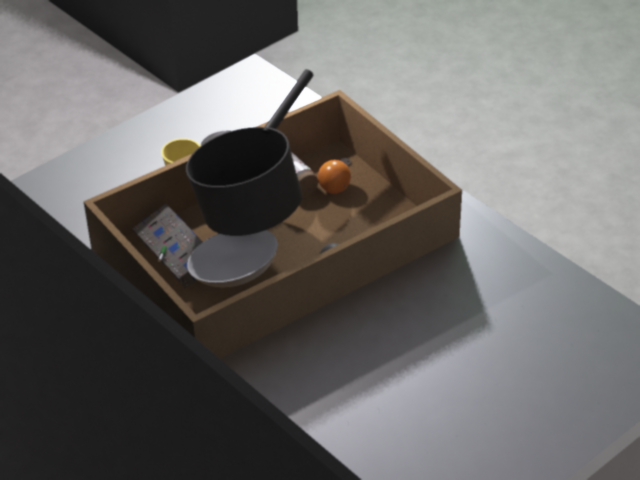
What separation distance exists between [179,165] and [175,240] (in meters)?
0.16

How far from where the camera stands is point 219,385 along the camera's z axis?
219.7cm

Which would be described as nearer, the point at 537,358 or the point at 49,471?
the point at 537,358

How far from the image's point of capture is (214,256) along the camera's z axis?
2.79 m

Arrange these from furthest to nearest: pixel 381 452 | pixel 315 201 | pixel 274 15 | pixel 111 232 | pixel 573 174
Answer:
pixel 274 15
pixel 573 174
pixel 315 201
pixel 111 232
pixel 381 452

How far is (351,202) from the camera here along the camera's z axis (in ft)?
9.79

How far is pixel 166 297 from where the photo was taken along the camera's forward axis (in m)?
2.64

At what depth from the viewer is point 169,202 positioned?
294.2 cm

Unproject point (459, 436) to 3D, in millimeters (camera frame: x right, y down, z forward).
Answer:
(238, 335, 2531)

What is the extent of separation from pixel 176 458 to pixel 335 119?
0.92m

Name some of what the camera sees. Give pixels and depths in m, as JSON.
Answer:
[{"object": "pot", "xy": [244, 164], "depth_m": 2.912}]

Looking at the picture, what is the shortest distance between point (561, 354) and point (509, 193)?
1795mm

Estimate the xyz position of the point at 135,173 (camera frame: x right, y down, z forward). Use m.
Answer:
(-0.381, -0.137, 3.071)

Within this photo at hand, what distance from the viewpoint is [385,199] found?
2.99 m

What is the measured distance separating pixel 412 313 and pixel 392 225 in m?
0.17

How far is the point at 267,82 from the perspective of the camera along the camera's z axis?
129.87 inches

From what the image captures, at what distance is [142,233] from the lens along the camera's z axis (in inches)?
113.11

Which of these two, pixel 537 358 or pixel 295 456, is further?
pixel 537 358
